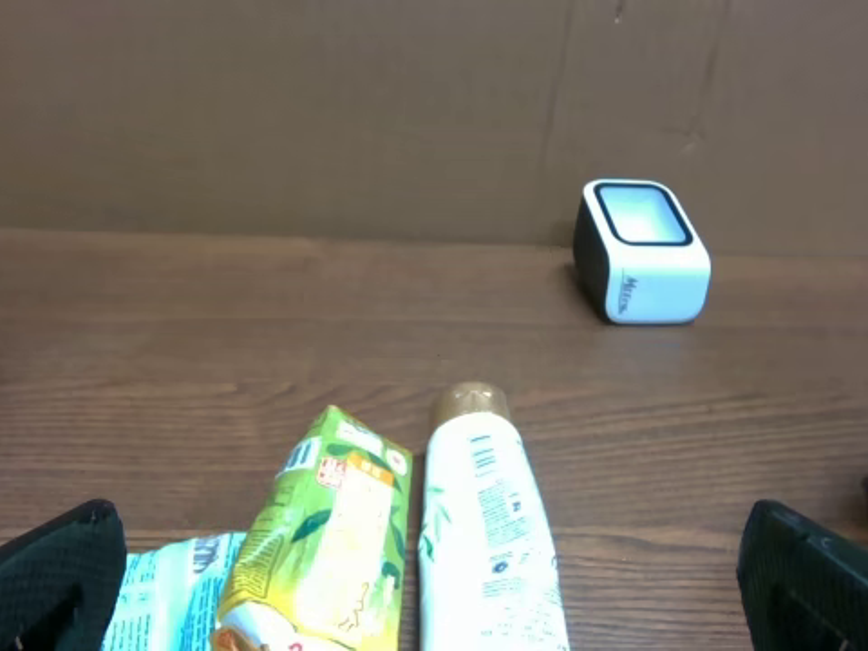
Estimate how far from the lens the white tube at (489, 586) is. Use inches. 9.2
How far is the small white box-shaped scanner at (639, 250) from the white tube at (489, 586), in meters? 0.333
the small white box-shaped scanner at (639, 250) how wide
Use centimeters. 11.0
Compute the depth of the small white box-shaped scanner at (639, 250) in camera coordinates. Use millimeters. 480
